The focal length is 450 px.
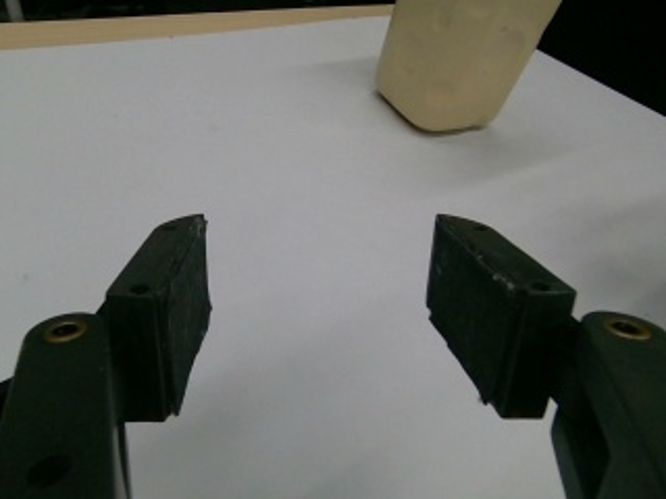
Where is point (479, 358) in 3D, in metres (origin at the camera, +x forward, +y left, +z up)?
(0.091, -0.028, -0.021)

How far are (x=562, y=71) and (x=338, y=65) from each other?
259 mm

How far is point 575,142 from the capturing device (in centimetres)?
38.8

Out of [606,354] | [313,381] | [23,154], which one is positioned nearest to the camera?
[606,354]

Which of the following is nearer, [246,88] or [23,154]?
[23,154]

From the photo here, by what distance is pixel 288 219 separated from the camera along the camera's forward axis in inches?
9.77

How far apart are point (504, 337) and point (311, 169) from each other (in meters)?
0.218

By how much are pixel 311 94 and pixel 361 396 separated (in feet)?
0.820

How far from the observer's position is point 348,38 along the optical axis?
446mm

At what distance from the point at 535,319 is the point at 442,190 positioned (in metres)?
0.229

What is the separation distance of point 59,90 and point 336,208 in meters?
0.206

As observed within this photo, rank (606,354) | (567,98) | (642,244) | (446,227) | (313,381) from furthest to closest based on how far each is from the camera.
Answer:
(567,98) → (642,244) → (313,381) → (446,227) → (606,354)

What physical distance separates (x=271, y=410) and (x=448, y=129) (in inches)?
10.46

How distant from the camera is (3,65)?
294mm

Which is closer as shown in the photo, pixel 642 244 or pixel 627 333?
pixel 627 333

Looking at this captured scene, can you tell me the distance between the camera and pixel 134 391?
7.5cm

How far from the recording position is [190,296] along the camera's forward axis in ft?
0.287

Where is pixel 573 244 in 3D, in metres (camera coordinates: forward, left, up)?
(0.289, -0.146, 0.003)

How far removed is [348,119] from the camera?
0.338 meters

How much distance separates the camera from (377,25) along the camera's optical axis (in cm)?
48.4

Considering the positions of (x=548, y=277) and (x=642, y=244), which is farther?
(x=642, y=244)

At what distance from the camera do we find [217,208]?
9.48 inches

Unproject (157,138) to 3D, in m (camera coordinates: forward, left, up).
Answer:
(0.273, 0.111, 0.070)
